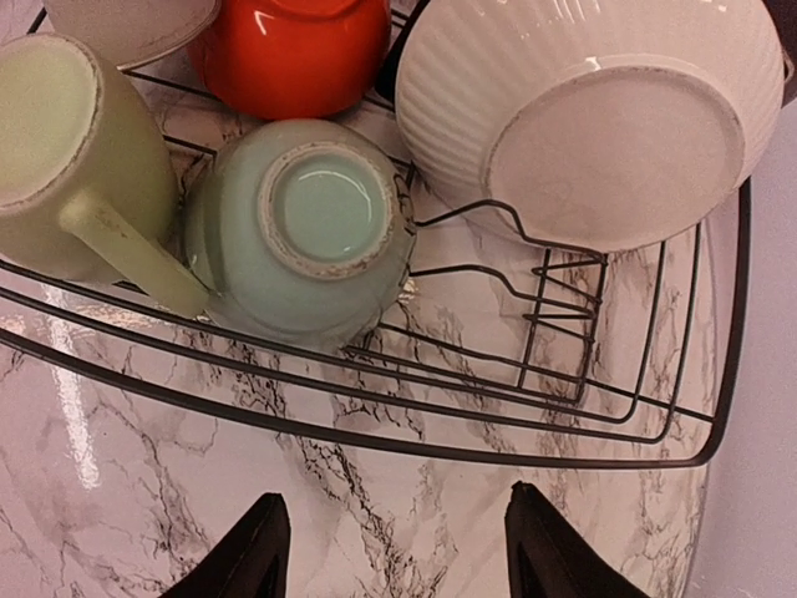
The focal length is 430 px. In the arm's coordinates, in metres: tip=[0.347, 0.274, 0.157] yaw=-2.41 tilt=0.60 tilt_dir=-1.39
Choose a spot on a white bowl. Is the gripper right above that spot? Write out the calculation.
White bowl: pixel (585, 112)
Where the gripper would land: (304, 398)
Gap right in the image ≈ 0.079 m
Gap up in the image ≈ 0.120 m
Image right, in the arm's axes = (cos(yaw), sin(yaw)) = (cos(-2.41), sin(-2.41)) = (-0.744, -0.668)
Image up, in the arm's axes = (-sin(yaw), cos(yaw)) = (0.668, -0.744)
Move = gap right × image right + gap up × image up = 0.079 × (-0.744, -0.668) + 0.120 × (0.668, -0.744) = (0.021, -0.142) m
Goal = tip + move = (0.347, 0.274) + (0.021, -0.142) = (0.368, 0.132) m
Distance to move = √(0.021² + (-0.142)²) = 0.144 m
Lined up (within 0.02 m)? 0.144 ≥ 0.02, so no
